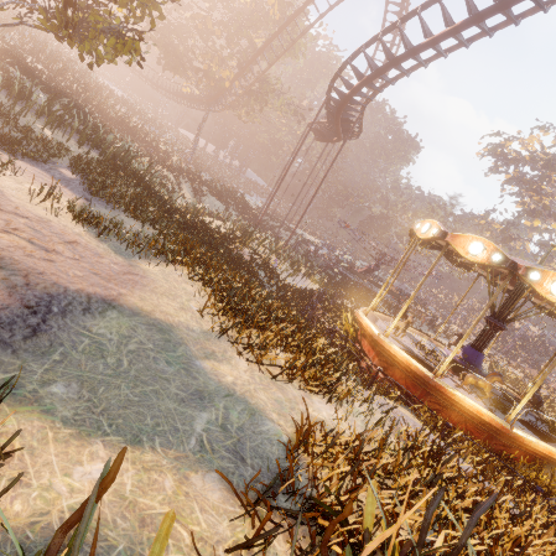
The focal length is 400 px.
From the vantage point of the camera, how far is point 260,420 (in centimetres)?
460

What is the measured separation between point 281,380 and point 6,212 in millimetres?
5085

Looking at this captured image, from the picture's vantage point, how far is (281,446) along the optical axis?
435cm

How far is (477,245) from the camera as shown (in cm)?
1092

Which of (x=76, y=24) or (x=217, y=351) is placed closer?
(x=217, y=351)

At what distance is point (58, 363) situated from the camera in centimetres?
358

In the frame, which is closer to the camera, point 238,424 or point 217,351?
point 238,424

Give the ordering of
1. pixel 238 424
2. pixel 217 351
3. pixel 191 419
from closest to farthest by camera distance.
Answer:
1. pixel 191 419
2. pixel 238 424
3. pixel 217 351

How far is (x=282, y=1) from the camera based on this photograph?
116ft

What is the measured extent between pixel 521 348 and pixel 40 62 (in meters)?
57.3

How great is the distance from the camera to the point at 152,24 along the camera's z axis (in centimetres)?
641

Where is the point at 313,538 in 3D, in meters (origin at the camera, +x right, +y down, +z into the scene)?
(0.27, 2.03, 3.11)

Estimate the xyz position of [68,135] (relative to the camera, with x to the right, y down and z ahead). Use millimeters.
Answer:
(-8188, -5538, 14881)

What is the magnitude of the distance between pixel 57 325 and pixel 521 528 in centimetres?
588

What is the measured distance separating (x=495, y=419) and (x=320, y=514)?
8830mm

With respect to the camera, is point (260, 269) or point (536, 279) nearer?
point (536, 279)

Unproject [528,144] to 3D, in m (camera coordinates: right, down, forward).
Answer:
(29.24, -15.74, 49.23)

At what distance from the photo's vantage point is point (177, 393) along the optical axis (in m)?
4.19

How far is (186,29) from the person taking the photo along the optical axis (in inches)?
1444

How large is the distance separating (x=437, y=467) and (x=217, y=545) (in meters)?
3.74

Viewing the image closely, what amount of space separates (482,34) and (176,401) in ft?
59.6

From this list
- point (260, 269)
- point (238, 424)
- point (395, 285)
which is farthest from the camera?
point (395, 285)

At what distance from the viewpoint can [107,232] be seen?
24.1 ft
